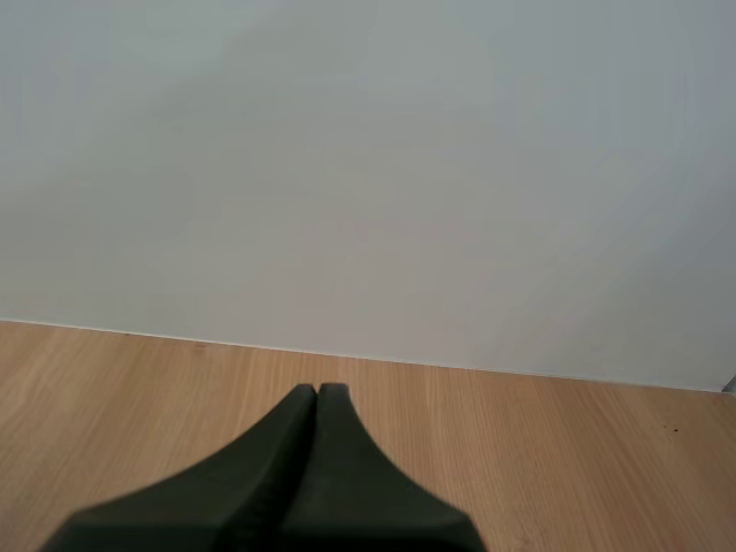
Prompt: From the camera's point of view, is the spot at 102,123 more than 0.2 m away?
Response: Yes

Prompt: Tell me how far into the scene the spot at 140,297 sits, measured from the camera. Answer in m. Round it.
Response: 0.39 m from the camera.

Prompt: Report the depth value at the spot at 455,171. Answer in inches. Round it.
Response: Roughly 13 in.

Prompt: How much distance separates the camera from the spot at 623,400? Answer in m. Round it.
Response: Maybe 0.44 m.

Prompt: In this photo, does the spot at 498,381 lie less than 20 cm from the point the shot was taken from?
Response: No

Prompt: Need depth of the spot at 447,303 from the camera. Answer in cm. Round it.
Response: Depth: 39 cm.

